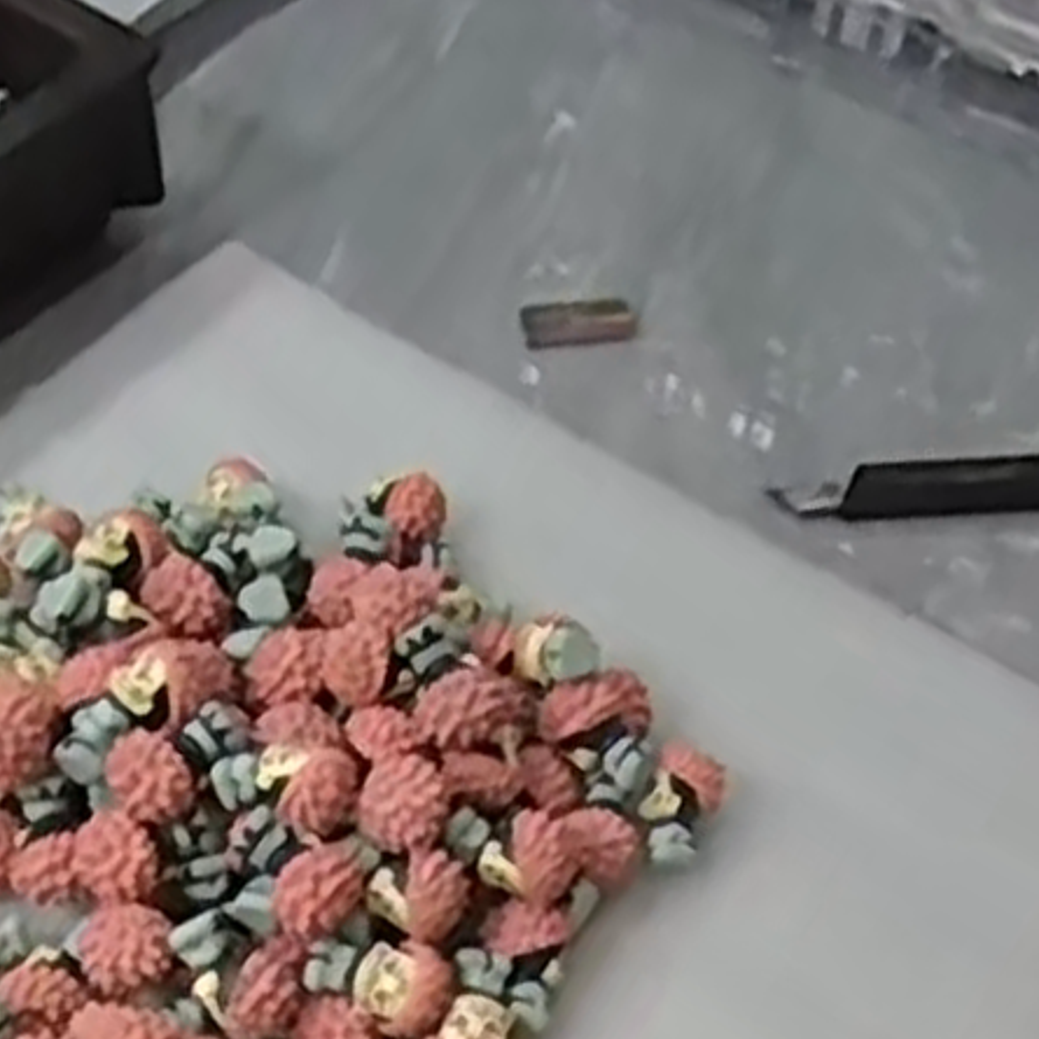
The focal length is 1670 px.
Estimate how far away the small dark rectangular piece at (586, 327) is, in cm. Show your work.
Edge pixels: (520, 328), (638, 318)
Actual span ≈ 3.5 cm
Span in the image = √((638 - 520)² + (328 - 318)²) = 118 px
Depth = focal length × actual span / span in the image = 1670 × 3.5 / 118 = 49.5 cm
